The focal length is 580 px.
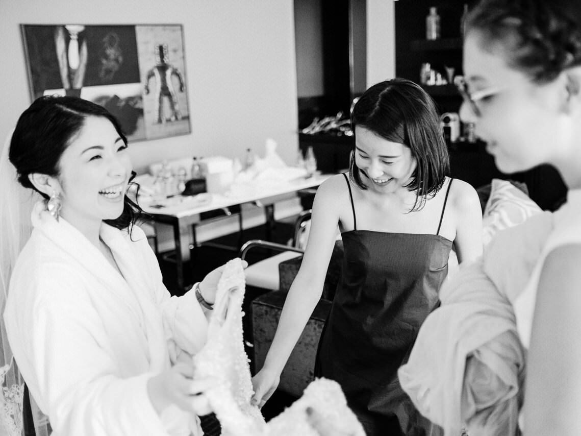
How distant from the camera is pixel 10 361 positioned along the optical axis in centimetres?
177

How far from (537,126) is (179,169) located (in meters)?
5.09

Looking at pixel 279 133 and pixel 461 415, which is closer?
pixel 461 415

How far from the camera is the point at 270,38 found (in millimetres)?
7238

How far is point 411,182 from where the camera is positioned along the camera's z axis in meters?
1.78

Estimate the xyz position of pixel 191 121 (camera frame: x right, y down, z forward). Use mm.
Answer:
(-1094, -1064, 6444)

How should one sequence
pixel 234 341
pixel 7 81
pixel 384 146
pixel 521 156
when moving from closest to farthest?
pixel 521 156 → pixel 234 341 → pixel 384 146 → pixel 7 81

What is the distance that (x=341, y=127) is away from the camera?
7422 millimetres

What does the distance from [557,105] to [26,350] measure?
1.19 meters

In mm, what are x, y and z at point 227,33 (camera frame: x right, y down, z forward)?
(-727, -2120, 6729)

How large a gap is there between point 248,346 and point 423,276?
1.85 meters

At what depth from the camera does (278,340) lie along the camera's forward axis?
1622 millimetres

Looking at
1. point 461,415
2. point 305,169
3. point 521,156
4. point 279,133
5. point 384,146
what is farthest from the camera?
point 279,133

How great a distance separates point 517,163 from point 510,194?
107 inches

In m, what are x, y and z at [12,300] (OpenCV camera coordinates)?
(-0.64, 0.19, 1.36)

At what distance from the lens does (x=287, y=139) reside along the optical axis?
763 centimetres

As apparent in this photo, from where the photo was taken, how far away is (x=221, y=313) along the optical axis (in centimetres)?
121

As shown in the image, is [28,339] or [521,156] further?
[28,339]

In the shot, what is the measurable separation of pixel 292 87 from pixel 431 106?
6.05 meters

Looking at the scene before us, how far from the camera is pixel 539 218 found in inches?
33.9

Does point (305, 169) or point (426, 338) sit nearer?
point (426, 338)

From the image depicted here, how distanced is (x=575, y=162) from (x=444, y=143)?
3.46 ft

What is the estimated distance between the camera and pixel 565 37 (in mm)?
687
